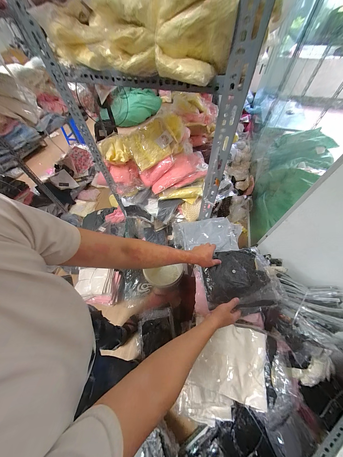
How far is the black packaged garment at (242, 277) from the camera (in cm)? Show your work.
Edge pixels: (203, 284), (279, 285)
Physical size ≈ 30.4 cm
Size in the image = √((279 - 203)² + (285 - 284)²) = 76 px
Focal length ≈ 150 px
Depth = focal length × physical size / size in the image = 150 × 30.4 / 76 = 60.0 cm
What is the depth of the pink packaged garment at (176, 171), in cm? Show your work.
Edge pixels: (150, 186), (203, 159)
Physical size ≈ 32.8 cm
Size in the image = √((203 - 150)² + (186 - 159)²) = 59 px
Depth = focal length × physical size / size in the image = 150 × 32.8 / 59 = 83.4 cm
